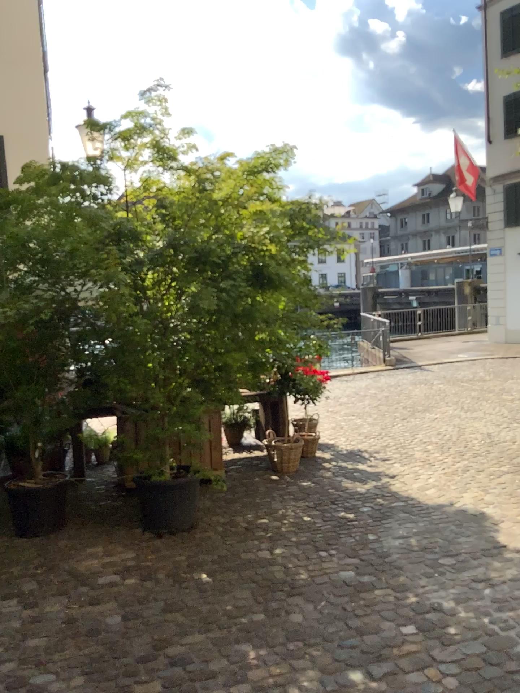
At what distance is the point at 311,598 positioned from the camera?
124 inches

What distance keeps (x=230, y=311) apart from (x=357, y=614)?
2.06 meters

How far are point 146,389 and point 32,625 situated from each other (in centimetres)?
172

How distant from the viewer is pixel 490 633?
2711 mm

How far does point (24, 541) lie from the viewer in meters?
4.21

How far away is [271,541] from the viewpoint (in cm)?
399

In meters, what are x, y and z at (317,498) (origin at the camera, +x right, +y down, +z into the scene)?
(0.48, 1.31, 4.93)

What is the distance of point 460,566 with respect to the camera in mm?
3455

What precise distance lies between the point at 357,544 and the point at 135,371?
6.38ft

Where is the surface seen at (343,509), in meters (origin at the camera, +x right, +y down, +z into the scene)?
(0.66, 1.32, 4.62)

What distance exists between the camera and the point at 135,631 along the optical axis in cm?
288

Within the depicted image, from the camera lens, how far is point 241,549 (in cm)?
387

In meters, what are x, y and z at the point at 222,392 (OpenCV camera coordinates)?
(-0.30, 0.37, 4.40)

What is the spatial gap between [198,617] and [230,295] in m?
2.00

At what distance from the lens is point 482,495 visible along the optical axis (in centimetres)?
475

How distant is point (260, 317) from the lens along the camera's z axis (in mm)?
4082

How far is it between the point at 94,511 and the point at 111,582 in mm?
1484
